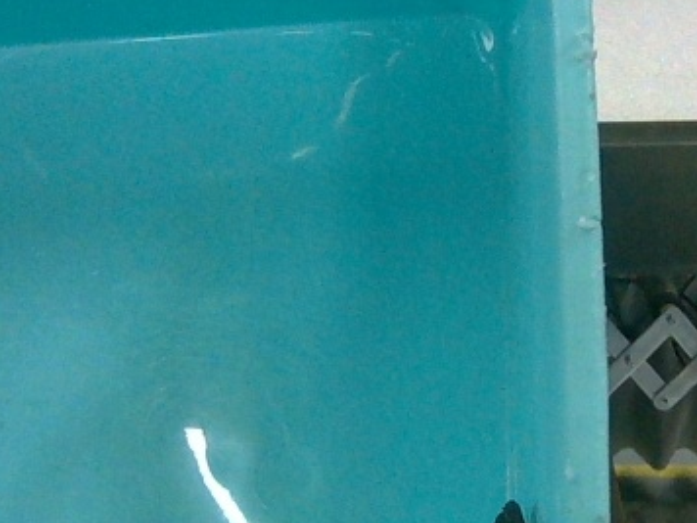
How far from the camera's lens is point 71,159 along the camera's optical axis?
0.667 feet

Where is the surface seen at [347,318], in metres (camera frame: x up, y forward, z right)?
(-0.013, 0.178, 0.000)

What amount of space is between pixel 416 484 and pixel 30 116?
12.9 centimetres

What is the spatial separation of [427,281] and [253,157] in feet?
0.170

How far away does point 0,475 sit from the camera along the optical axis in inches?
7.37

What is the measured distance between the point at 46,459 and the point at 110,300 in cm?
3.9

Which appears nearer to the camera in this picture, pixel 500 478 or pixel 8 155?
pixel 500 478

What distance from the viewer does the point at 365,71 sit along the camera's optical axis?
0.189 metres

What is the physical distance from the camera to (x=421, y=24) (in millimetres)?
186

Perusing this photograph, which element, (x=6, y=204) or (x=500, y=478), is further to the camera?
(x=6, y=204)

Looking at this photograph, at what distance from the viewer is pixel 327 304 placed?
0.180 meters

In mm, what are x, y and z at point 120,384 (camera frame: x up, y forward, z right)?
(-29, 187, -51)

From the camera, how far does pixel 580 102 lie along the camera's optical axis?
0.230 feet

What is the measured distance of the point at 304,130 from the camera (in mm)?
192

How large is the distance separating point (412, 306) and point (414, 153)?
35mm

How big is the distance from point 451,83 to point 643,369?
3.962 ft

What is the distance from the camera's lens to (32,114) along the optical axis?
0.681 feet

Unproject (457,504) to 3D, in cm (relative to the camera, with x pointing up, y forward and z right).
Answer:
(-5.0, 15.8, 2.2)

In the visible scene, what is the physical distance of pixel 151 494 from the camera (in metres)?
0.177
